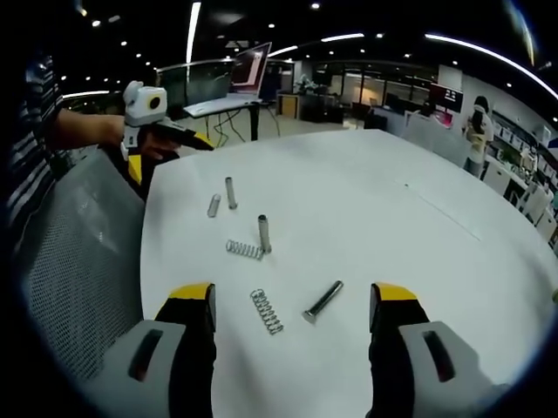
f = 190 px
Which is farther from the spot the photo was taken from, the spot at column 364, row 83 or the spot at column 419, row 84? Answer in a sentence.
Answer:
The farther one is the spot at column 364, row 83.
What's the extra depth of the spot at column 315, row 95 beyond the spot at column 350, row 224 (feet)? Round it. Answer in a sentence.
Answer:
The spot at column 315, row 95 is 13 feet farther back.
Please give distance of the spot at column 419, row 84 from the spot at column 364, row 83. (in feet) Round it. Answer in a sentence.
Answer:
That's roughly 5 feet.
please estimate depth for the spot at column 302, row 50
(in feet) Round it. Answer in a sentence.
Answer:
I'd say 13 feet.
